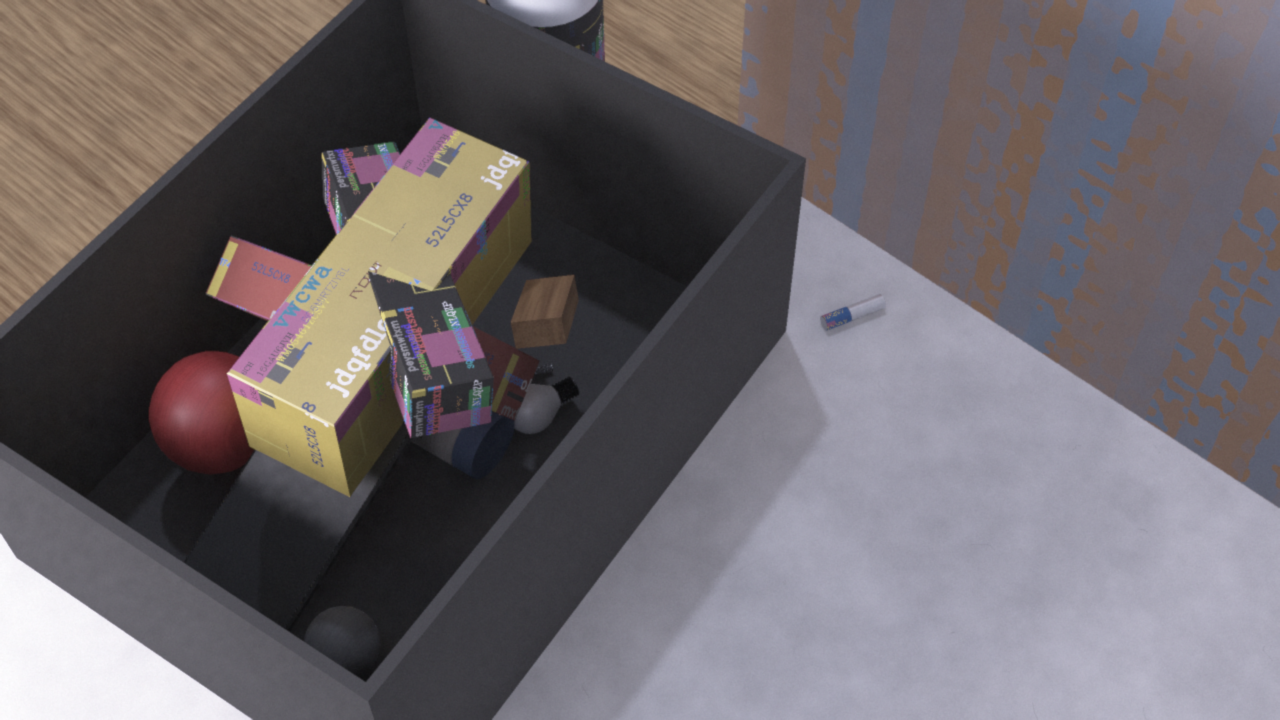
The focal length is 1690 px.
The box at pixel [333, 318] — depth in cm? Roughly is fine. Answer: 91
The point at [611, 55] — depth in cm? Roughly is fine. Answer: 239
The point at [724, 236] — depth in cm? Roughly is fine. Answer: 106
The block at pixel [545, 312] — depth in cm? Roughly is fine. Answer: 97
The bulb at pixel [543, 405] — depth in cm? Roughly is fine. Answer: 104
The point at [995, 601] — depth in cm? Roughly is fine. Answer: 100
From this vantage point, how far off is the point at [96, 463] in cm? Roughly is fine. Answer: 103
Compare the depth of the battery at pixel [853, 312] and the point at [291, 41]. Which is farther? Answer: point at [291, 41]
